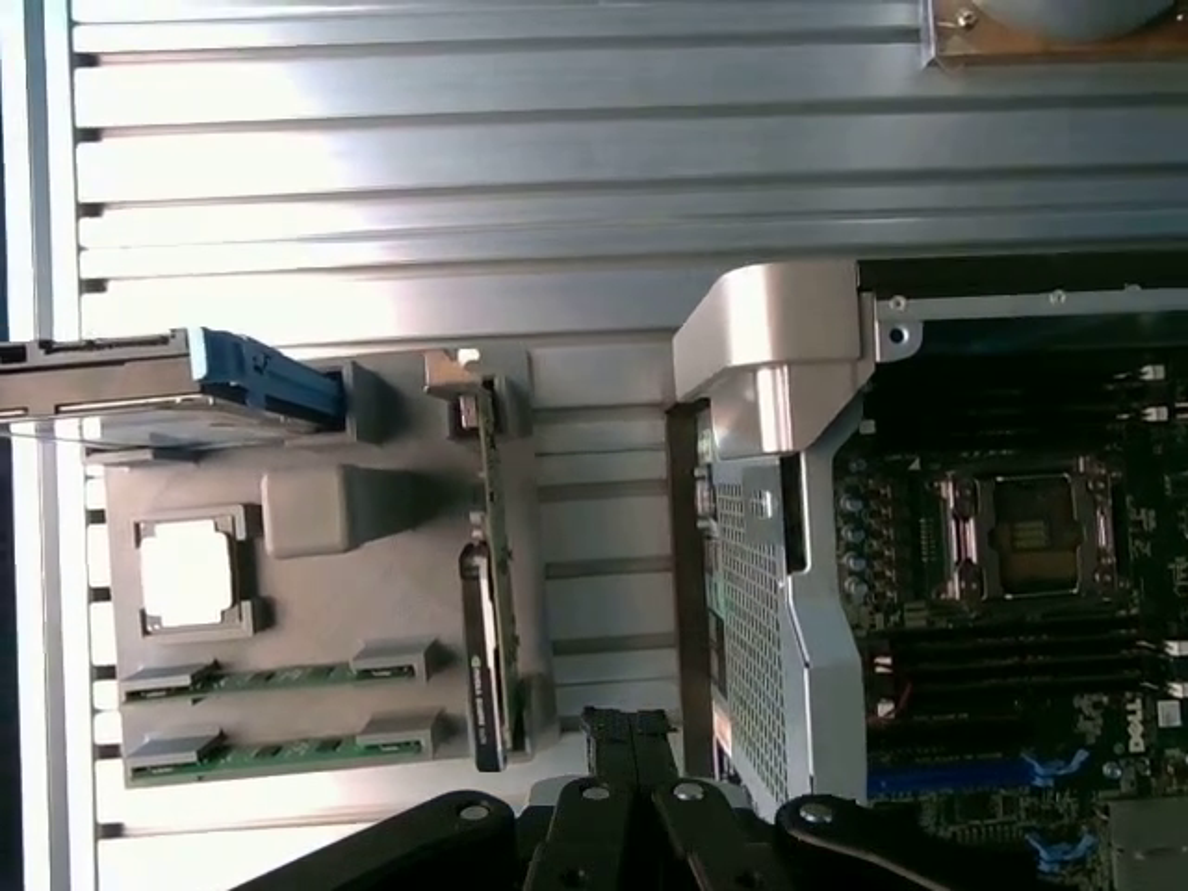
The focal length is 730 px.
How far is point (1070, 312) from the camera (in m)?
0.22
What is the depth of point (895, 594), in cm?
35.9
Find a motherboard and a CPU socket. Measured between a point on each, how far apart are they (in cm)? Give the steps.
Motherboard: at (1012, 487), depth ~ 36.5 cm
CPU socket: at (1029, 528), depth ~ 36.4 cm
Difference across the image ~ 2.2 cm
Depth difference = 36.5 - 36.4 = 0.1 cm
Distance = sqrt(difference across the image**2 + depth difference**2) = sqrt(2.2**2 + 0.1**2) = 2.2 cm
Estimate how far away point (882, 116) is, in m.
0.39
